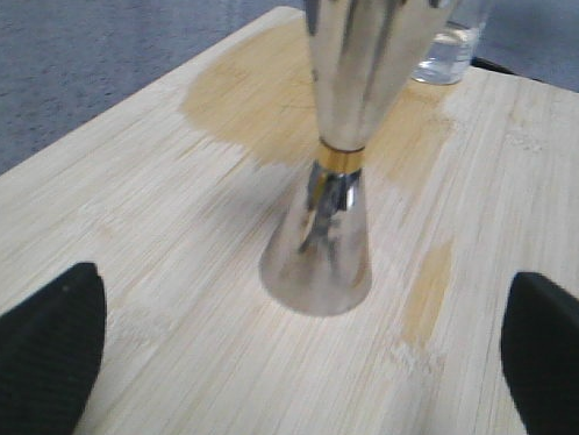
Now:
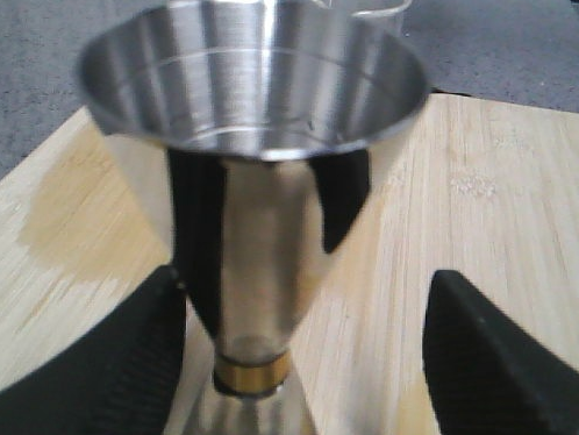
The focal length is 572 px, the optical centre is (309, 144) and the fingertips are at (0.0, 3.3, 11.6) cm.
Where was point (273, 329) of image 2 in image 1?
[358, 116]
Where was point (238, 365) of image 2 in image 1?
[330, 149]
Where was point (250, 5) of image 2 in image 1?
out of view
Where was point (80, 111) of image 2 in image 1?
[225, 39]
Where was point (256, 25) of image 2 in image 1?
out of view
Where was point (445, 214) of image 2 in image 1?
[495, 155]
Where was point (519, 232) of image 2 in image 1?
[553, 177]
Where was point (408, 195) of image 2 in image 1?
[467, 139]
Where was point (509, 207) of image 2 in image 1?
[550, 161]
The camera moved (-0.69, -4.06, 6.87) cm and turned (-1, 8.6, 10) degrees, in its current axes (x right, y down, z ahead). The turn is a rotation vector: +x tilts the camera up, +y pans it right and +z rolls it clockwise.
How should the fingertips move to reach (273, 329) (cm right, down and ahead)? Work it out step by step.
In image 1: (358, 116)
Lens distortion: small
Without the rotation = (358, 116) rotated by (1, -8.6, -10) degrees = (266, 105)
Shift in y = 105 − 329 = -224 px
Pixels from centre = 105 − 144 = -39 px
Depth = (focal length × move down − pixels from centre × move ahead) / shift = (572 × (-4.06) − (-39) × 6.87) / (-224) = (-2322.32 − (-267.93)) / (-224) = -2054.39 / (-224) = 9.2 cm
Right of the camera = (x − centre x) × depth / focal length = (273 − 309) × 9.2 / 572 = -0.6 cm
Down from the camera = (y − centre y) × depth / focal length = (329 − 144) × 9.2 / 572 = 3.0 cm
From the fingertips = (right, down, depth) − fingertips = (-0.6, 3.0, 9.2) − (0.0, 3.3, 11.6) = (-0.6, -0.3, -2.4) cm
If I closed now, would that point be between the fingertips? maybe
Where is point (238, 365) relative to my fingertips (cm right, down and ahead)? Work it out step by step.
In image 1: (330, 149)
Lens distortion: small
Without the rotation = (330, 149) rotated by (1, -8.6, -10) degrees = (244, 143)
Shift in y = 143 − 365 = -222 px
Pixels from centre = 143 − 144 = -1 px
Depth = (focal length × move down − pixels from centre × move ahead) / shift = (572 × (-4.06) − (-1) × 6.87) / (-222) = (-2322.32 − (-6.87)) / (-222) = -2315.45 / (-222) = 10.4 cm
Right of the camera = (x − centre x) × depth / focal length = (238 − 309) × 10.4 / 572 = -1.3 cm
Down from the camera = (y − centre y) × depth / focal length = (365 − 144) × 10.4 / 572 = 4.0 cm
From the fingertips = (right, down, depth) − fingertips = (-1.3, 4.0, 10.4) − (0.0, 3.3, 11.6) = (-1.3, 0.7, -1.2) cm
If I closed now, would that point be between the fingertips? yes
